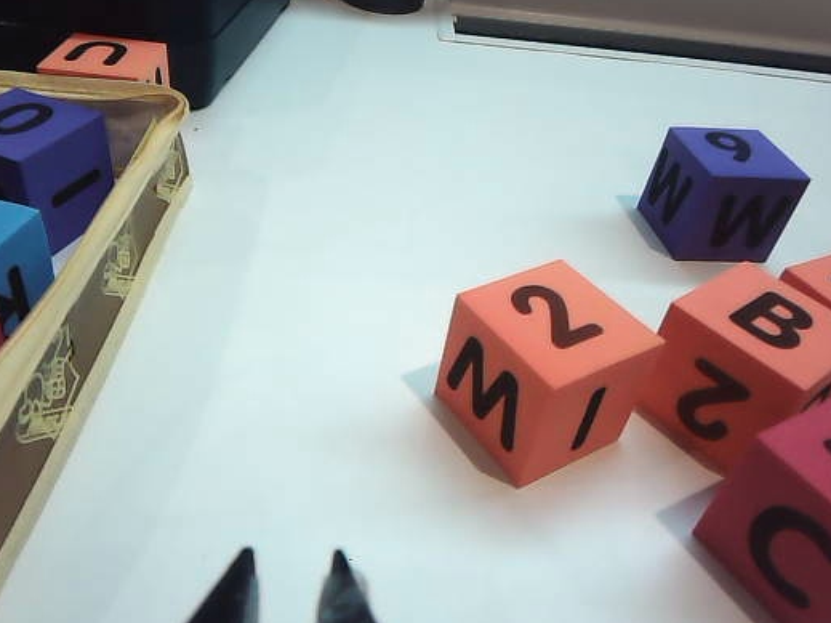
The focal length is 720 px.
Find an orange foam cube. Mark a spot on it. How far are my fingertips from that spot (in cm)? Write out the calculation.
Where the fingertips would meet: at (291, 578), depth ≈ 9.5 cm
Orange foam cube: at (546, 361), depth ≈ 22.9 cm
Forward = object depth - fingertip depth = 22.9 - 9.5 = 13.4 cm
Right of the fingertips ≈ 6.7 cm
Down from the fingertips ≈ -1.4 cm
Straight-line distance = sqrt(forward^2 + right^2 + down^2) = sqrt(13.4^2 + 6.7^2 + (-1.4)^2) = 15.0 cm
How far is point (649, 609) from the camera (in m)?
0.222
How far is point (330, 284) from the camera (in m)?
0.332
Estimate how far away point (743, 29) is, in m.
0.672
